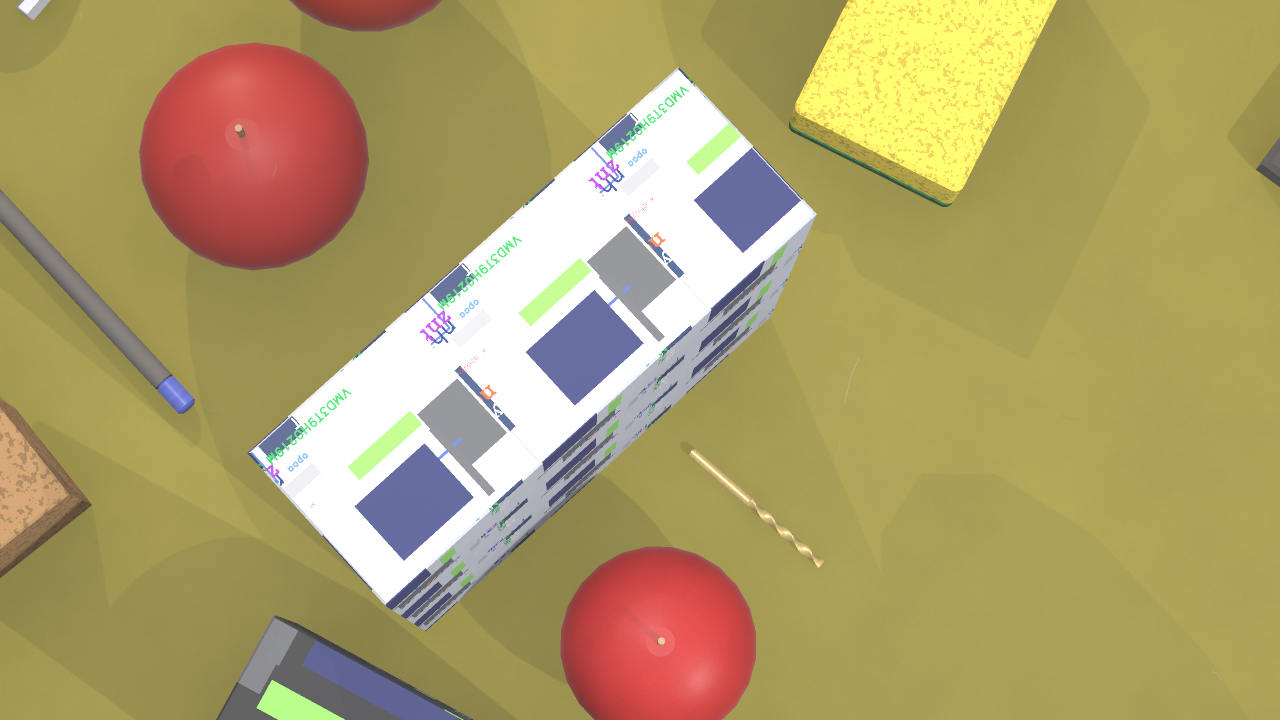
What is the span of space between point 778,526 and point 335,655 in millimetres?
180

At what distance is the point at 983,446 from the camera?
40.61 inches

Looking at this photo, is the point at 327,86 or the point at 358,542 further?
the point at 327,86

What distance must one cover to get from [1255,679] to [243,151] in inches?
16.31

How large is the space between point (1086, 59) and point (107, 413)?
1.279ft

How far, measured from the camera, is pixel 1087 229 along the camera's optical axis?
1.043m

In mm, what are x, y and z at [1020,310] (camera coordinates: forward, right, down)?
(1039, 142, -18)

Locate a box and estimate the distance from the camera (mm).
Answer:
(542, 353), 822 mm

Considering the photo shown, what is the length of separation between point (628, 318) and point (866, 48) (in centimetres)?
23.4

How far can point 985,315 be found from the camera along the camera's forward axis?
103.8 centimetres

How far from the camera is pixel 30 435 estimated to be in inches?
39.48

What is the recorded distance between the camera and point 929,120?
101.3 centimetres

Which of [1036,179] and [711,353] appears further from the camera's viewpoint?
[1036,179]

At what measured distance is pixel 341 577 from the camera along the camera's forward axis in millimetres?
1020

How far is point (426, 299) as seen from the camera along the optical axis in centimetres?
82.3

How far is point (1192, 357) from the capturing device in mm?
1037

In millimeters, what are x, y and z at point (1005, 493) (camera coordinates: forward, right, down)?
(1029, 135, 49)

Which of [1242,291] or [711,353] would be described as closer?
[711,353]
